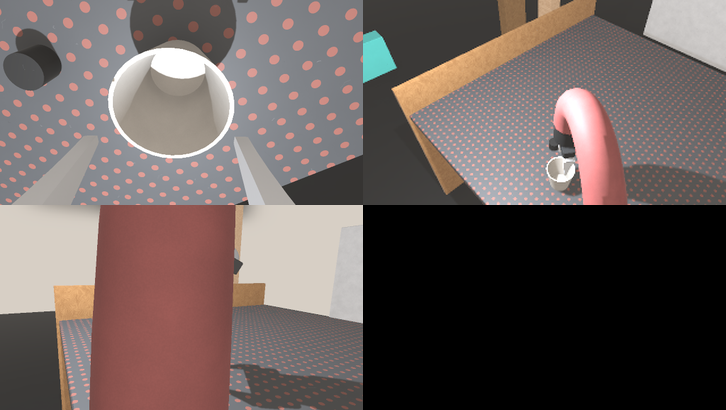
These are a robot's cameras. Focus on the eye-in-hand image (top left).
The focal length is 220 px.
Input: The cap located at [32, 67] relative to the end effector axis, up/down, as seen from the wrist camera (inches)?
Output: 0.4 in up
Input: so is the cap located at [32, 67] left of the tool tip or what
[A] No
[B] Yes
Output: B
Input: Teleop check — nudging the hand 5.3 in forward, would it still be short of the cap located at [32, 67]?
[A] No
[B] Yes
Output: A
